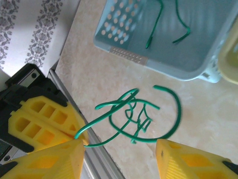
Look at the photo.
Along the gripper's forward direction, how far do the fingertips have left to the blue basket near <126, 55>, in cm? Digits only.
13.1
